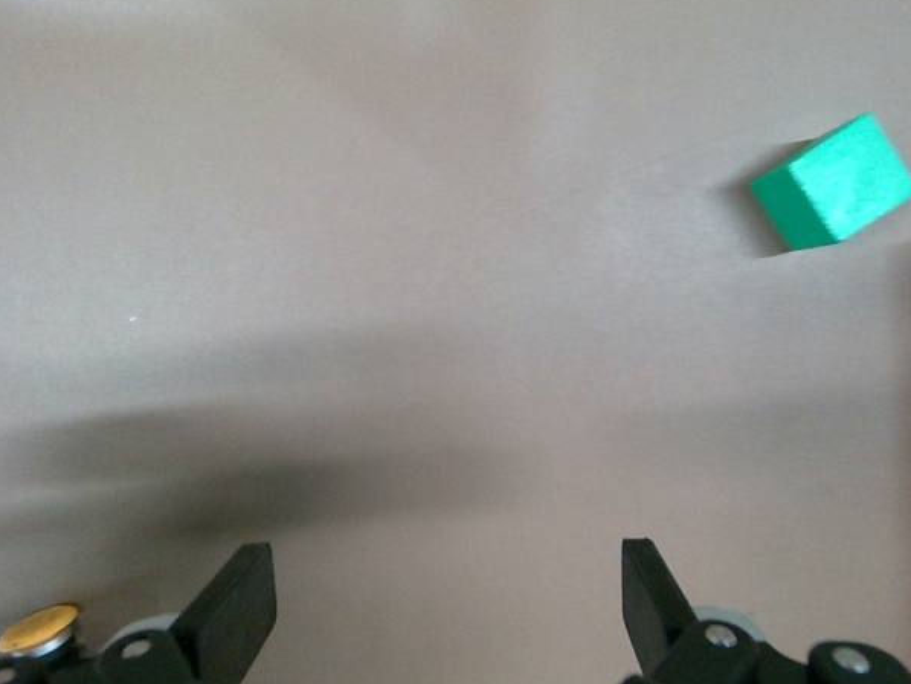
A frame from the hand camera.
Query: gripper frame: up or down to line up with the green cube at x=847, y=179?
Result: up
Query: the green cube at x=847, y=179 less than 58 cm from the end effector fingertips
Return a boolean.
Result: true
